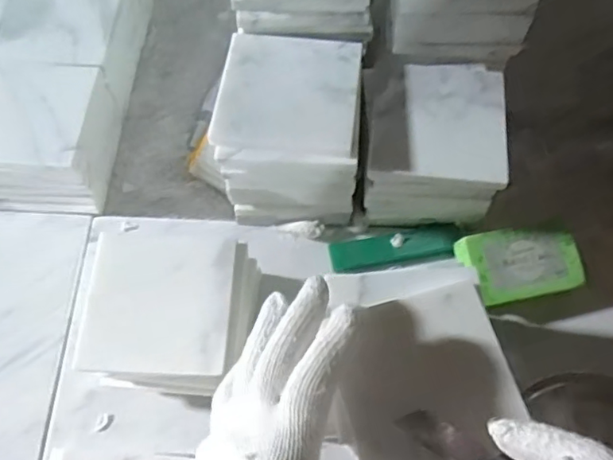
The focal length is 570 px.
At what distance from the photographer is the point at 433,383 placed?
0.334 m

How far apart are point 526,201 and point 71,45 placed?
1.426ft

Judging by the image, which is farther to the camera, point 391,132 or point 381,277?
point 391,132

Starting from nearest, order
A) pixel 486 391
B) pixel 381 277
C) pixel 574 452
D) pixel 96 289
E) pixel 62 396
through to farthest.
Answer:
1. pixel 574 452
2. pixel 486 391
3. pixel 381 277
4. pixel 96 289
5. pixel 62 396

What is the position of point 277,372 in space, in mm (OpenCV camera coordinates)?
(-15, 75, 302)

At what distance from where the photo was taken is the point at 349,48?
43.3 centimetres

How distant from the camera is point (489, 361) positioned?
0.338m

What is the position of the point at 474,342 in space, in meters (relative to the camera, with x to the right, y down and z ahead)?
(0.100, 0.067, 0.342)

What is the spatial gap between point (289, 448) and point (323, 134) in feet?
0.710

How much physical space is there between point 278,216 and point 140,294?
0.141 meters

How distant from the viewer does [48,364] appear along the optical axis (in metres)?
0.466

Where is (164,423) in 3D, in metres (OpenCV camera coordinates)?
(-0.110, 0.150, 0.446)

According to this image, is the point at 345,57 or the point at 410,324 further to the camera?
the point at 345,57

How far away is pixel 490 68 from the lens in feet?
1.523

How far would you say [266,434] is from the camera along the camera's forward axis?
28.0 centimetres

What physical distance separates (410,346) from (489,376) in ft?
0.157

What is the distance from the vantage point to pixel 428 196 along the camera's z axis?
1.501 feet

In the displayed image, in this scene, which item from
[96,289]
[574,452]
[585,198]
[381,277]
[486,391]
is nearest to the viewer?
[574,452]

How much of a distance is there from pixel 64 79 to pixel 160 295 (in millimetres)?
214

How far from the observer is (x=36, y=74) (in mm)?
490

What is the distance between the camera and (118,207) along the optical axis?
0.527m

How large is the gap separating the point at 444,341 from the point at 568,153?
0.305 meters

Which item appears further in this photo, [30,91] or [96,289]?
[30,91]
